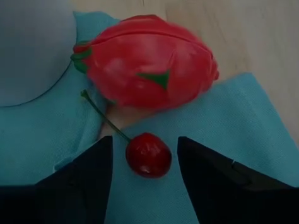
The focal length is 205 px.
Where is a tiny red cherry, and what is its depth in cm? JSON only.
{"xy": [148, 154], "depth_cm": 10.2}
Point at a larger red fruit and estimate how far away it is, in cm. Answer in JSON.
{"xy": [144, 63], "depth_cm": 8.8}
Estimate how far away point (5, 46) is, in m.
0.087
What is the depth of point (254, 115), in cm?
12.3
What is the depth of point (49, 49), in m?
0.110
